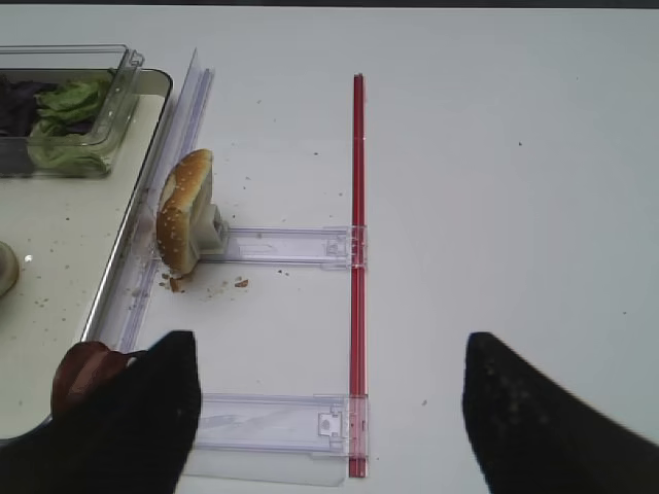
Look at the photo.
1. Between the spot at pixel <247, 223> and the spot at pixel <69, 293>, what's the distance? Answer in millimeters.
That's roughly 145 millimeters.
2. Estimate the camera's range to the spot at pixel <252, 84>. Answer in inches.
21.2 inches, roughly.
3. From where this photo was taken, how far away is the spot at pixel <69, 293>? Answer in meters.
The spot at pixel <69, 293> sits about 0.386 meters away.
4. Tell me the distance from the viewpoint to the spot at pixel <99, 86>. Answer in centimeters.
That's 49.6 centimeters.
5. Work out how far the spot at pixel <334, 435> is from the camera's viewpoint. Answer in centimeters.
About 32.3 centimeters.
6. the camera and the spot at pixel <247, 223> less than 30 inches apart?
yep
